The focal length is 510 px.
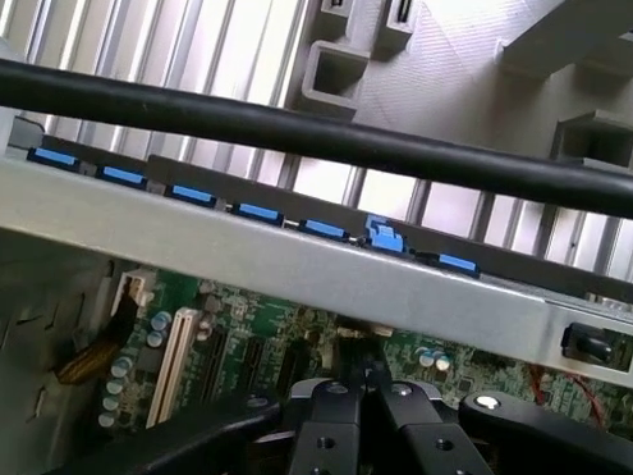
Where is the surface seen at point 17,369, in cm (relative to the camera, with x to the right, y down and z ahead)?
(-11.5, 5.0, 19.3)

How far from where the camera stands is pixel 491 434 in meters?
0.103

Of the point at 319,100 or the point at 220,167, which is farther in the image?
the point at 220,167

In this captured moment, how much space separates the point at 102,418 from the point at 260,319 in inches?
3.86

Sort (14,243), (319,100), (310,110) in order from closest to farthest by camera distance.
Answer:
(14,243) → (319,100) → (310,110)

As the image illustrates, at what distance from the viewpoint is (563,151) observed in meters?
0.291

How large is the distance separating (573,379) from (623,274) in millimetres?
75

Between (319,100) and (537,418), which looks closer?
(537,418)

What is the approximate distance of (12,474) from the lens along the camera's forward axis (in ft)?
0.704

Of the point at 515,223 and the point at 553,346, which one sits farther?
the point at 515,223

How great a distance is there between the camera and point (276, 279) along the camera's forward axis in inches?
4.94

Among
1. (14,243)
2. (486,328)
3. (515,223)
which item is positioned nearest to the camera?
(486,328)

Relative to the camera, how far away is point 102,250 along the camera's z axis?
12.4 cm

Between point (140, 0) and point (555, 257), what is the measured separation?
29.0cm

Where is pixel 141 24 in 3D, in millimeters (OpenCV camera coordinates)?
(-101, -123, 286)

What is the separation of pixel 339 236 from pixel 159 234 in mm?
52

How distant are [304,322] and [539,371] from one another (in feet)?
0.444

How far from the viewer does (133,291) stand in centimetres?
25.1

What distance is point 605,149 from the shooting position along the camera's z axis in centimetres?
27.7

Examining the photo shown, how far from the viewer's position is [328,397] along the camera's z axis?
11.3 centimetres

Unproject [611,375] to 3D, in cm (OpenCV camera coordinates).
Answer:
(7.8, 3.6, 13.2)

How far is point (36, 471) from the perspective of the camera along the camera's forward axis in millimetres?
242

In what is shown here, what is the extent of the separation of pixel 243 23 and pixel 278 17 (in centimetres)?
2.0
